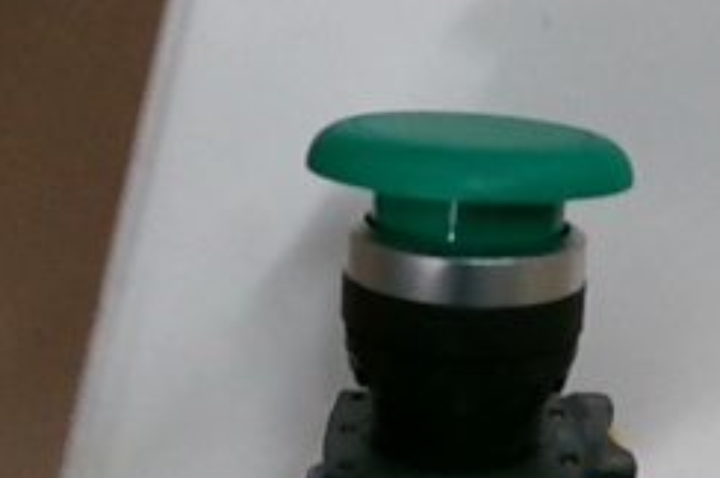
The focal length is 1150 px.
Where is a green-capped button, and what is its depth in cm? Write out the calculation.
Pixel: (470, 184)
Edges: (349, 184), (630, 184)
Apparent span = 630 - 349 = 281 px
Physical span ≈ 3.3 cm
Depth = focal length * physical span / apparent span = 1150 * 3.3 / 281 = 13.5 cm
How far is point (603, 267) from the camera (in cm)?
19.7
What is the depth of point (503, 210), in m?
0.133
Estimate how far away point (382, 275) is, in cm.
13.2
